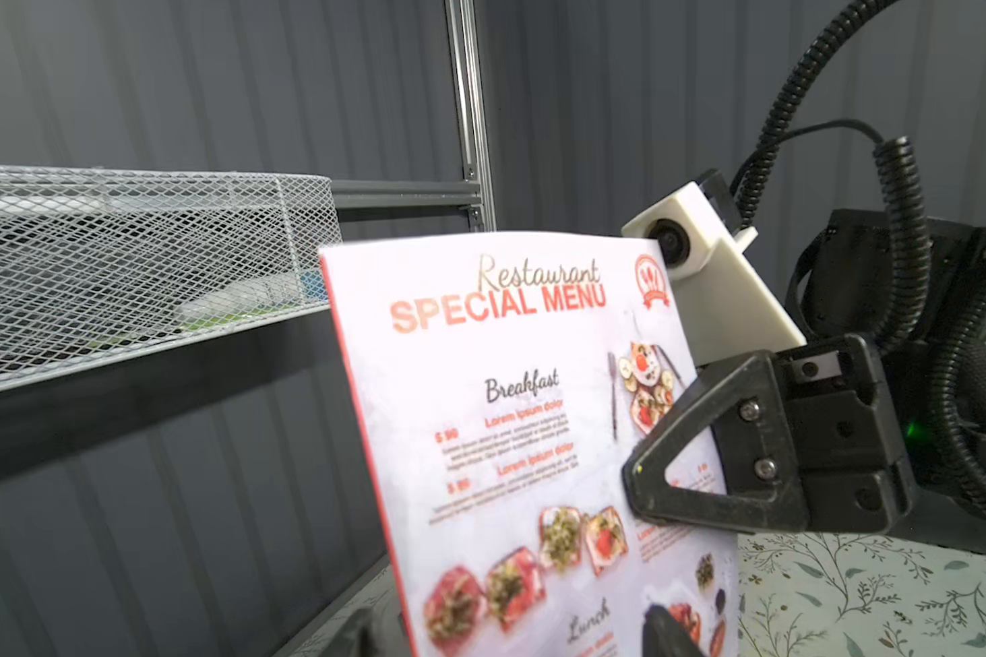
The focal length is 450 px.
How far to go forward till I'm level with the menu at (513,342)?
Still 5.8 centimetres.

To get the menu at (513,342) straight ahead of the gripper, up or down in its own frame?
Go up.

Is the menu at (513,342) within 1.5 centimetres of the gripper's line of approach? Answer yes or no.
No

